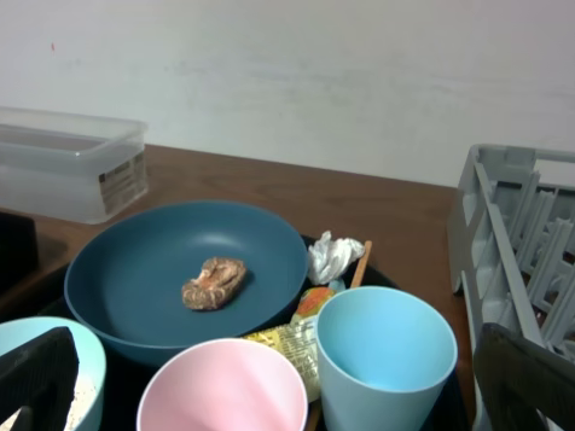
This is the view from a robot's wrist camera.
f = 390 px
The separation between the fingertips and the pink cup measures 14 centimetres.
